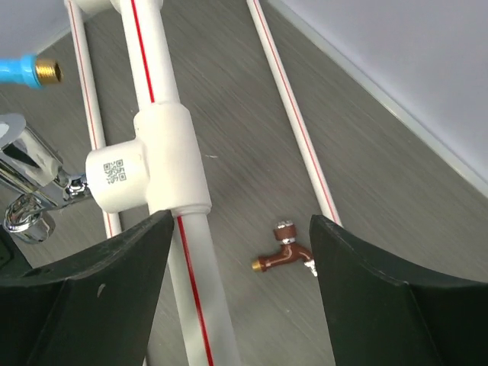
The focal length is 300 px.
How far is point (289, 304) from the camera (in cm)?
51.1
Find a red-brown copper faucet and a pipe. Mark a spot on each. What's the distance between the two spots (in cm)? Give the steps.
Red-brown copper faucet: pixel (292, 252), depth ~ 50.9 cm
Pipe: pixel (36, 72), depth ~ 23.4 cm
Gap in the image plane ~ 32.0 cm
Depth gap = 50.9 - 23.4 = 27.5 cm
Total distance = sqrt(gap in the image plane**2 + depth gap**2) = sqrt(32.0**2 + 27.5**2) = 42.2 cm
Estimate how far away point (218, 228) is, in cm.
54.2
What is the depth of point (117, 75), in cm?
61.7
